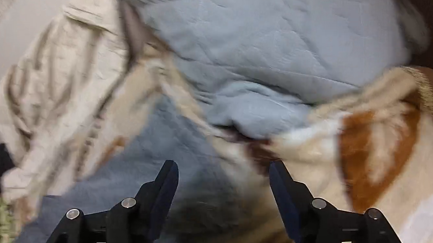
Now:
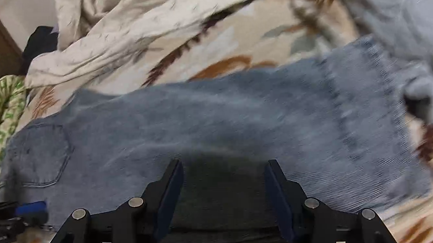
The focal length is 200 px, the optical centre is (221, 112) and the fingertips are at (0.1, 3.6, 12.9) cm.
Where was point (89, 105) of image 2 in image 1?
[49, 207]
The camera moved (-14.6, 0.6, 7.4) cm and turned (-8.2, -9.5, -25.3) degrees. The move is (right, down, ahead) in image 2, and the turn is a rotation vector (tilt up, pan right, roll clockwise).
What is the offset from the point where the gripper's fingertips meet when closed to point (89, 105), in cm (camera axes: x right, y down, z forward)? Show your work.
In image 1: (49, 207)
Lens distortion: too large to triangulate
Depth ≈ 26.5 cm
Right of the camera ≈ -20.7 cm
Down from the camera ≈ -1.1 cm
Offset = (right, down, depth) − fingertips = (-20.7, -1.1, 26.5) − (0.1, 3.6, 12.9) = (-20.8, -4.7, 13.6) cm
Would the fingertips close on that exact spot? no
